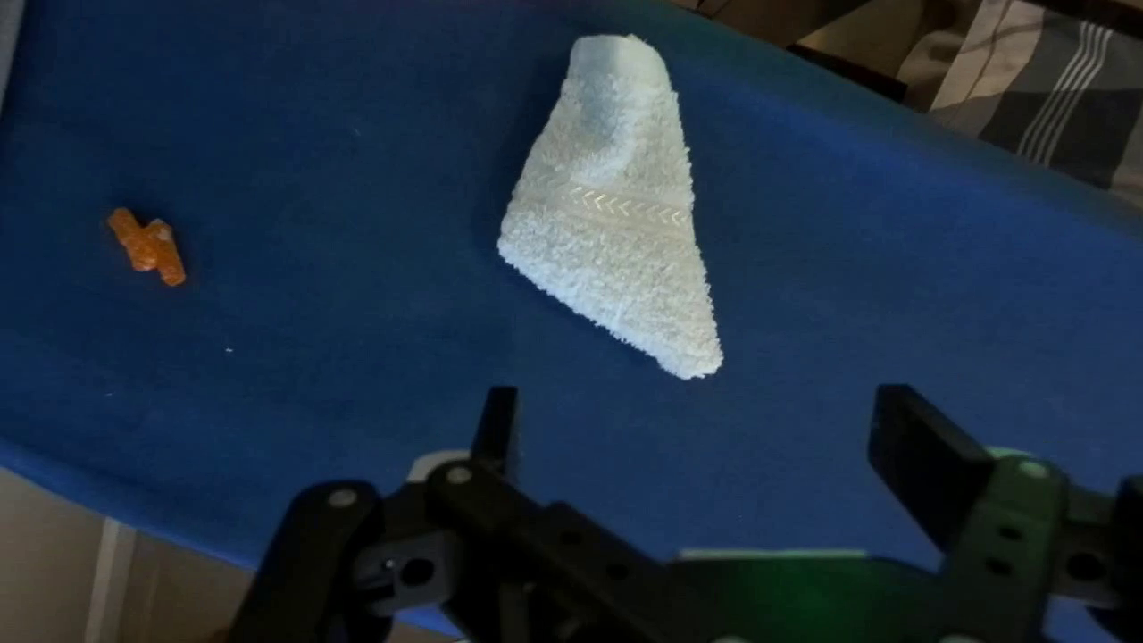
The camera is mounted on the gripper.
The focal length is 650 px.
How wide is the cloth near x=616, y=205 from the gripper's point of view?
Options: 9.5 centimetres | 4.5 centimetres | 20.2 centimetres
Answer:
9.5 centimetres
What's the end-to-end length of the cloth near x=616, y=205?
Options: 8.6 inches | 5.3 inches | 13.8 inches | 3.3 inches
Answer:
5.3 inches
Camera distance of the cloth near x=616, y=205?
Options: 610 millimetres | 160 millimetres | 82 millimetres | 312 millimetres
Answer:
312 millimetres
